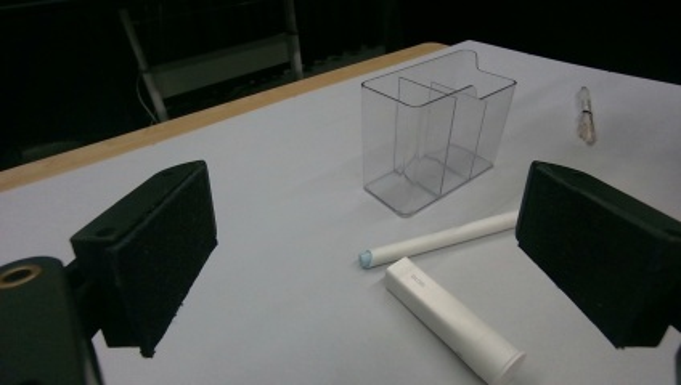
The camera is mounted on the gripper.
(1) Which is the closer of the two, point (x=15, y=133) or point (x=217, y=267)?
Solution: point (x=217, y=267)
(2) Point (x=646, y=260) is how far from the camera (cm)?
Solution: approx. 6.2 centimetres
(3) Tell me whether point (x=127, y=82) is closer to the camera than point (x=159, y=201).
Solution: no
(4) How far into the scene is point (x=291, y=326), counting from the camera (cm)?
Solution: approx. 22.5 centimetres
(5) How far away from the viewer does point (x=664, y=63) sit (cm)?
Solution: approx. 58.1 centimetres
